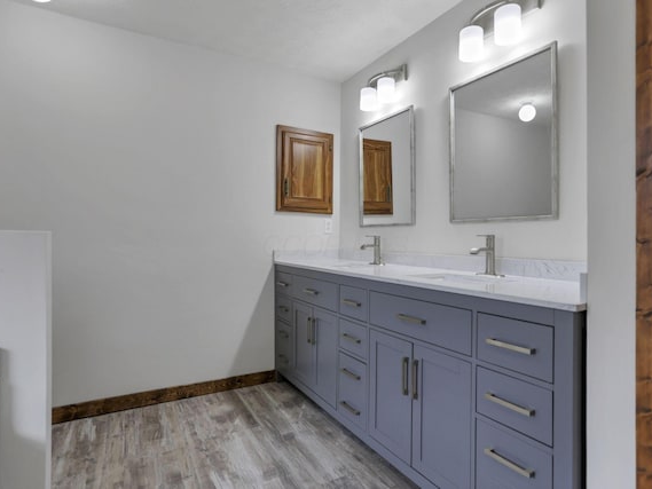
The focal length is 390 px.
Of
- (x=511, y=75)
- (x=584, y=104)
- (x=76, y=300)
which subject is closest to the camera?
(x=584, y=104)

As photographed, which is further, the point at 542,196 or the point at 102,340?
the point at 102,340

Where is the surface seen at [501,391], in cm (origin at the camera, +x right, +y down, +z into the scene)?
(57, 48, 125)

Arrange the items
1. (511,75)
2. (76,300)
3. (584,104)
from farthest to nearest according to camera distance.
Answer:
(76,300), (511,75), (584,104)

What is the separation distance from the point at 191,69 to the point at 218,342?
1861mm

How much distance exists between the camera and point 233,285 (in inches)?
109

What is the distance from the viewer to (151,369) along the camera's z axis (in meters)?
2.52

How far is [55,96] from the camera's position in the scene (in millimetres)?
2243

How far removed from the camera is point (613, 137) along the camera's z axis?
104cm

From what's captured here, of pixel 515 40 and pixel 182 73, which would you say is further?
pixel 182 73

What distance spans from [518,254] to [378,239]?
100 centimetres

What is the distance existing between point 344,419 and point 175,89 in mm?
2276

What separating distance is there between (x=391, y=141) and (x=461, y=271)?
41.2 inches

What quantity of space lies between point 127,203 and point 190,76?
3.09 feet

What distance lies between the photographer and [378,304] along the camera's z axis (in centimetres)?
181

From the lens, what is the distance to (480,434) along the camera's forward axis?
1312mm

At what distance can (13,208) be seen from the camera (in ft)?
7.07

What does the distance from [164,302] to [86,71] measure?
1462 millimetres

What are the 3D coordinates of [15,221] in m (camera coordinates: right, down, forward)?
(-1.69, -0.12, 2.16)

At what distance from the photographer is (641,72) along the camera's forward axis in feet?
3.27

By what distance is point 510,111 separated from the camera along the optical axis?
187 cm

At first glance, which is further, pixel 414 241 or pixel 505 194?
pixel 414 241

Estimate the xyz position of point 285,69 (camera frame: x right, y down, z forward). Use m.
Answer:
(-0.30, -1.32, 2.93)
